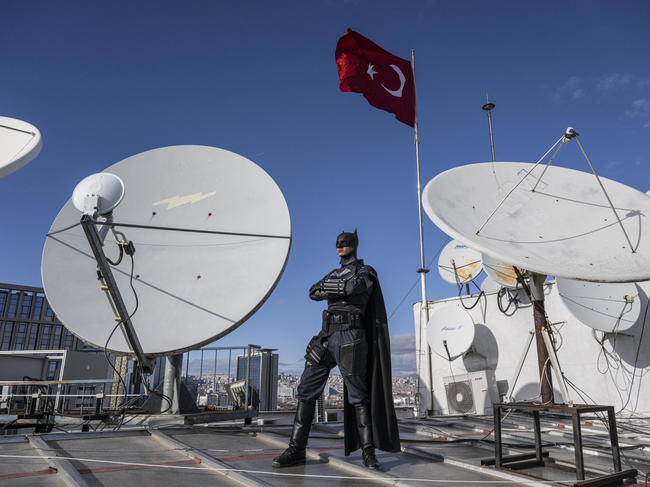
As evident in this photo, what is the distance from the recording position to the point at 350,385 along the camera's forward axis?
12.5 ft

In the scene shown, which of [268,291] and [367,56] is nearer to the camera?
[268,291]

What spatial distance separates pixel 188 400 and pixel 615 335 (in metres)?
10.2

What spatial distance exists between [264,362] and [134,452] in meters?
9.19

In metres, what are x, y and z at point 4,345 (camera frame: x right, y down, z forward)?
(-55.76, 17.76, 80.55)

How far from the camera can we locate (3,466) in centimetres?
316

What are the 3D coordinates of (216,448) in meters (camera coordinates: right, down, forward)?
(-0.97, 1.84, 4.13)

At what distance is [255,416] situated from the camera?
22.2 ft

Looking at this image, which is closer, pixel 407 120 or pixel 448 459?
pixel 448 459

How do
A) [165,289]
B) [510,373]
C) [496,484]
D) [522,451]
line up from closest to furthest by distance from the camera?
[496,484] < [522,451] < [165,289] < [510,373]

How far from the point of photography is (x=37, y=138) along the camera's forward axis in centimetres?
812

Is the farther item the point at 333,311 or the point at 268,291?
the point at 268,291

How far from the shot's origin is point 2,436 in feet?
13.9

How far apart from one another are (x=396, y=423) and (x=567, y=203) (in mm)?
3438

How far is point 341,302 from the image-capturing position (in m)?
4.02

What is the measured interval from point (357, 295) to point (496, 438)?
5.16 feet

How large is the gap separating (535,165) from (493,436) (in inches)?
133

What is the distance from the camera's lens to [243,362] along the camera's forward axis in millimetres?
11229

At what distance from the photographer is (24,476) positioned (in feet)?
9.42

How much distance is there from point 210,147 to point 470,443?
17.7 feet

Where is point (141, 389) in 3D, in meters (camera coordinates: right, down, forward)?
(-3.53, 2.81, 8.85)

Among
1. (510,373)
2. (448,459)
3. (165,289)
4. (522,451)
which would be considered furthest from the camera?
(510,373)

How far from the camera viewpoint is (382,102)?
15.2 m
